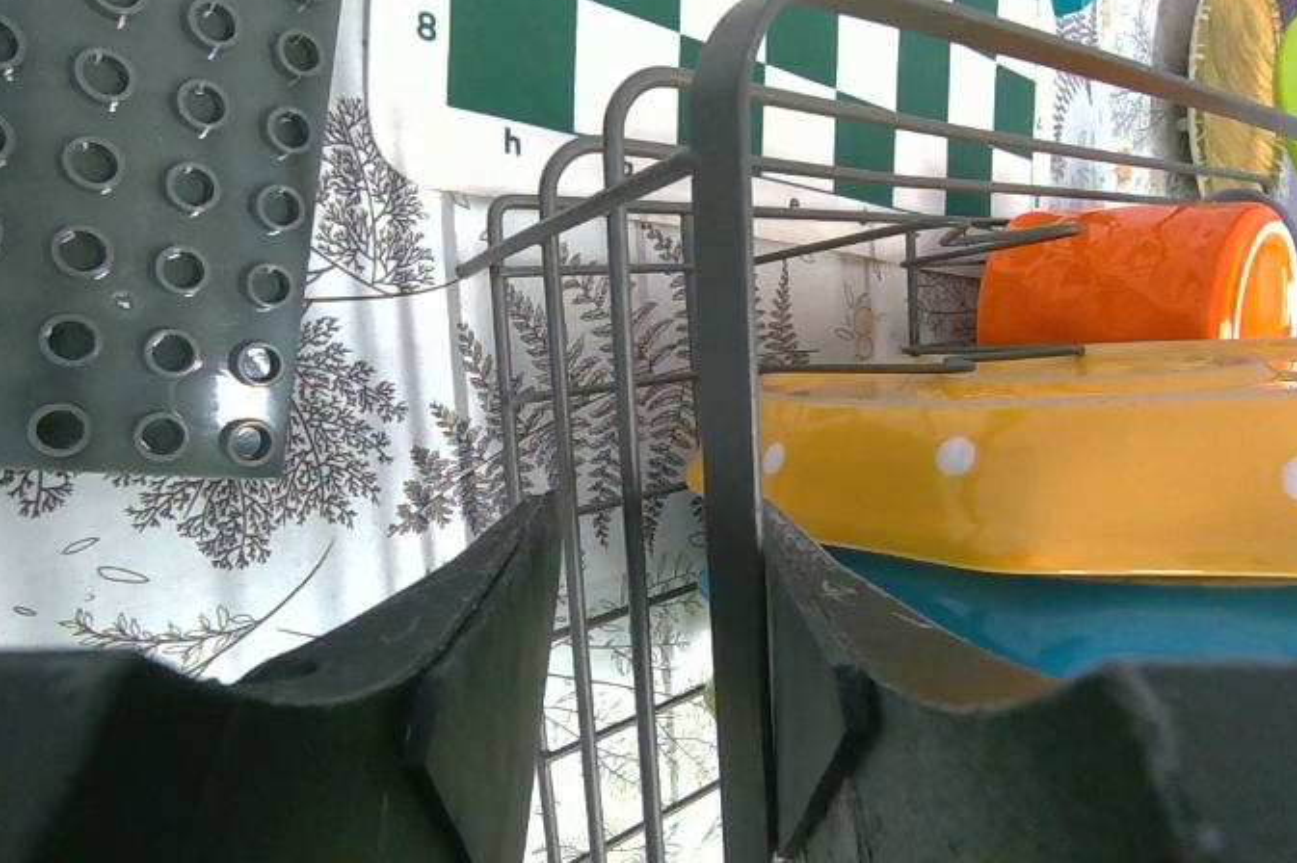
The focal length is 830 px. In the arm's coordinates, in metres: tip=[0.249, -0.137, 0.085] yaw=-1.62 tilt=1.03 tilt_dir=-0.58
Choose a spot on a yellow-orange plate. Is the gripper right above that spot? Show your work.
Yellow-orange plate: pixel (1242, 459)
Going straight down, the gripper lands at: (451, 473)
Offset right in the image ≈ 0.052 m
Offset up in the image ≈ 0.013 m
Image right, in the arm's axes = (cos(yaw), sin(yaw)) = (cos(-1.62), sin(-1.62)) = (-0.049, -0.999)
Image up, in the arm's axes = (-sin(yaw), cos(yaw)) = (0.999, -0.049)
Move = offset right × image right + offset up × image up = 0.052 × (-0.049, -0.999) + 0.013 × (0.999, -0.049) = (0.010, -0.053) m
New position = tip + move = (0.249, -0.137) + (0.010, -0.053) = (0.259, -0.190) m
Distance to move = √(0.010² + (-0.053)²) = 0.054 m
Lined up (within 0.02 m)? 0.054 ≥ 0.02, so no
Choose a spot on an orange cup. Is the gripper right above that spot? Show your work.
Orange cup: pixel (1168, 270)
Going straight down, the gripper lands at: (451, 473)
Offset right in the image ≈ 0.220 m
Offset up in the image ≈ 0.061 m
Image right, in the arm's axes = (cos(yaw), sin(yaw)) = (cos(-1.62), sin(-1.62)) = (-0.049, -0.999)
Image up, in the arm's axes = (-sin(yaw), cos(yaw)) = (0.999, -0.049)
Move = offset right × image right + offset up × image up = 0.220 × (-0.049, -0.999) + 0.061 × (0.999, -0.049) = (0.050, -0.223) m
New position = tip + move = (0.249, -0.137) + (0.050, -0.223) = (0.299, -0.360) m
Distance to move = √(0.050² + (-0.223)²) = 0.229 m
Lined up (within 0.02 m)? 0.229 ≥ 0.02, so no
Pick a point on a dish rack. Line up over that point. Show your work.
Dish rack: pixel (714, 257)
Going straight down, the gripper lands at: (451, 473)
Offset right in the image ≈ -0.012 m, ignoring height (the point only appears right of the landing spot because of the viewpoint)
Offset up in the image ≈ 0.041 m
Image right, in the arm's axes = (cos(yaw), sin(yaw)) = (cos(-1.62), sin(-1.62)) = (-0.049, -0.999)
Image up, in the arm's axes = (-sin(yaw), cos(yaw)) = (0.999, -0.049)
Move = offset right × image right + offset up × image up = -0.012 × (-0.049, -0.999) + 0.041 × (0.999, -0.049) = (0.042, 0.010) m
New position = tip + move = (0.249, -0.137) + (0.042, 0.010) = (0.291, -0.127) m
Distance to move = √(0.042² + 0.010²) = 0.043 m
Lined up to begin with (within 0.02 m)? 0.043 ≥ 0.02, so no
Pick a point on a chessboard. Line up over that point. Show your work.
Chessboard: pixel (515, 26)
Going straight down, the gripper lands at: (451, 473)
Offset right in the image ≈ 0.016 m
Offset up in the image ≈ 0.114 m
Image right, in the arm's axes = (cos(yaw), sin(yaw)) = (cos(-1.62), sin(-1.62)) = (-0.049, -0.999)
Image up, in the arm's axes = (-sin(yaw), cos(yaw)) = (0.999, -0.049)
Move = offset right × image right + offset up × image up = 0.016 × (-0.049, -0.999) + 0.114 × (0.999, -0.049) = (0.113, -0.022) m
New position = tip + move = (0.249, -0.137) + (0.113, -0.022) = (0.362, -0.159) m
Distance to move = √(0.113² + (-0.022)²) = 0.115 m
Lined up to begin with (within 0.02 m)? 0.115 ≥ 0.02, so no
